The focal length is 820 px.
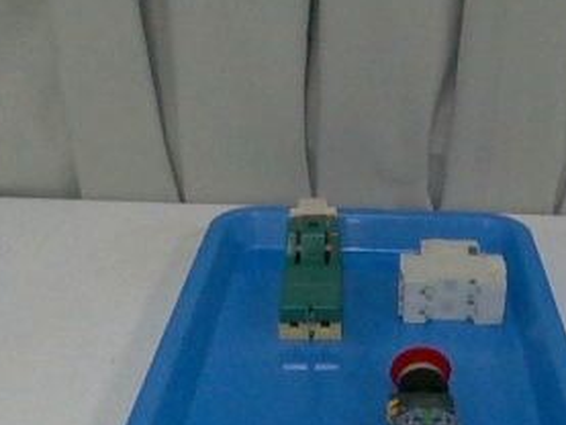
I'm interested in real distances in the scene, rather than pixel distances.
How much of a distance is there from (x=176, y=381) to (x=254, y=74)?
295mm

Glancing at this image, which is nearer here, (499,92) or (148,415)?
(148,415)

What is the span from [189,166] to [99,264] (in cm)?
12.5

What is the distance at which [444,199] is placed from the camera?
29.05 inches

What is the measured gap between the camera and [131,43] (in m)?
0.691

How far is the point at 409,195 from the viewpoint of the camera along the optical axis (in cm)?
73.7

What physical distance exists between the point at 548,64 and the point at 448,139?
106 millimetres

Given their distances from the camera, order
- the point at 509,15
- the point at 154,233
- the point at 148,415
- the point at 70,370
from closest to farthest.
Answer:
the point at 148,415 < the point at 70,370 < the point at 509,15 < the point at 154,233

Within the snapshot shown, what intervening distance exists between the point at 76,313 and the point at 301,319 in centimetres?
17.7

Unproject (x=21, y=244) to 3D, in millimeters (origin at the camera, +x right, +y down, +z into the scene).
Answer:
(-223, 28, 723)

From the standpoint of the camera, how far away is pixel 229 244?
666 mm

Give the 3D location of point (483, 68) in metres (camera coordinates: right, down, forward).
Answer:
(0.164, -0.118, 0.668)

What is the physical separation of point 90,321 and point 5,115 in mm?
245

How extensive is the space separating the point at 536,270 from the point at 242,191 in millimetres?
288

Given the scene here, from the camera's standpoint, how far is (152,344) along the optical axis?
582 mm

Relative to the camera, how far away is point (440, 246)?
2.004 feet

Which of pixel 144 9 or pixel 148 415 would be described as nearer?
pixel 148 415

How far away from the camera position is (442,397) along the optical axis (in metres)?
0.458

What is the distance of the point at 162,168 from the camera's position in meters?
0.758

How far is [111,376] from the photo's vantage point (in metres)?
0.550

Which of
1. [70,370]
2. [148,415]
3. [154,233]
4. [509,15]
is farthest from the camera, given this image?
[154,233]

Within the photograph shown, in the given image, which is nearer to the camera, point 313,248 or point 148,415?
point 148,415

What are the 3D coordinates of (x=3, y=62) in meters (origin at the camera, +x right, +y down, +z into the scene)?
(-0.237, -0.126, 0.731)
